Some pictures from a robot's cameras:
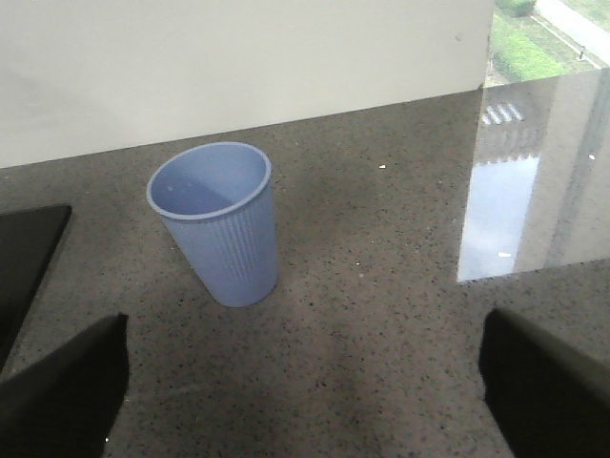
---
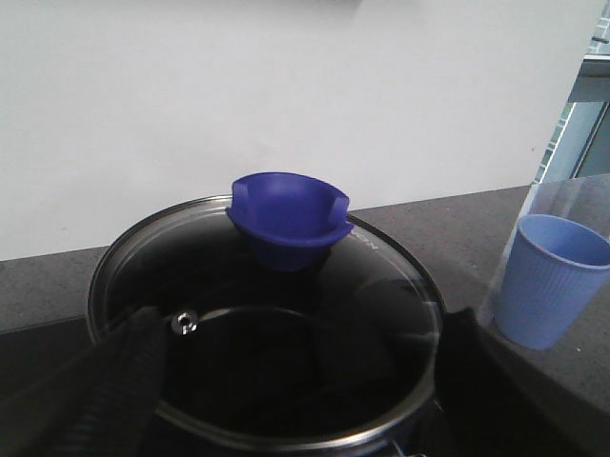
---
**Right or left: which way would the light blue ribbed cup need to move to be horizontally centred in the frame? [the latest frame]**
Left

